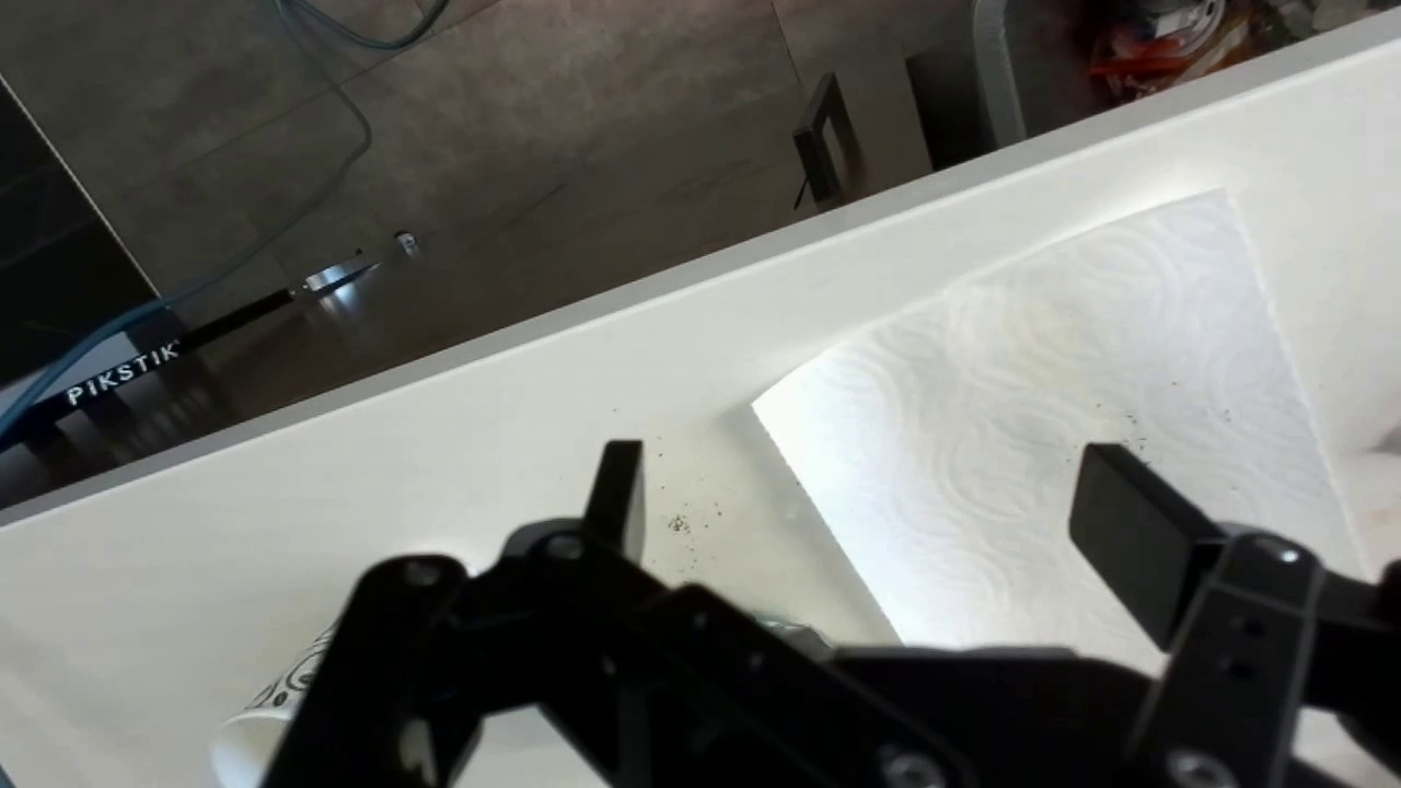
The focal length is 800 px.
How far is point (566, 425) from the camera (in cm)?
35.4
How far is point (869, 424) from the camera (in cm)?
32.4
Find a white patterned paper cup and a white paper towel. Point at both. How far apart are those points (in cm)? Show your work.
White patterned paper cup: pixel (250, 734), depth ≈ 31.2 cm
White paper towel: pixel (1107, 340), depth ≈ 29.1 cm
Difference in the image plane ≈ 35.6 cm
Depth difference = 31.2 - 29.1 = 2.1 cm
Distance = √(difference in the image plane² + depth difference²) = √(35.6² + 2.1²) = 35.7 cm
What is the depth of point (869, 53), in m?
1.02
